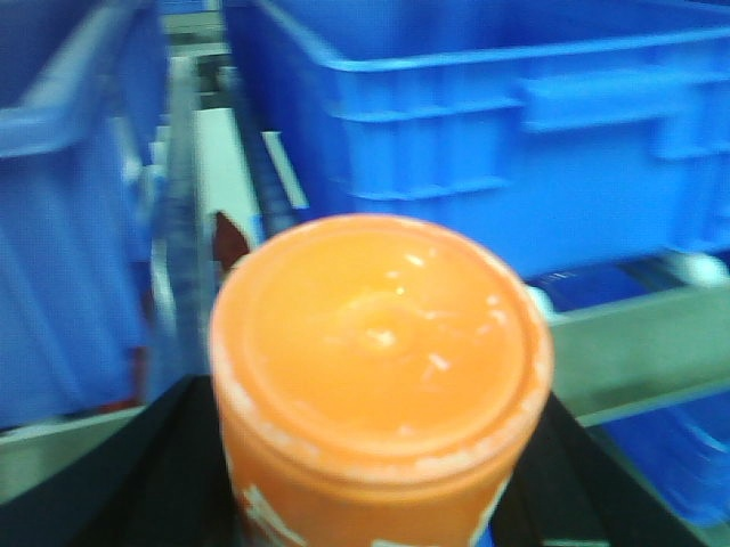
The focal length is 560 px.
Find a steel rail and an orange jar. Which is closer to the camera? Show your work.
Steel rail: at (639, 343), depth ≈ 37.4 cm
Orange jar: at (382, 343), depth ≈ 8.2 cm
Depths: 8.2 < 37.4
Closer: orange jar
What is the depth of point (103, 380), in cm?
30.6
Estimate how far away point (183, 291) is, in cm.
37.5
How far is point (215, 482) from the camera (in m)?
0.100
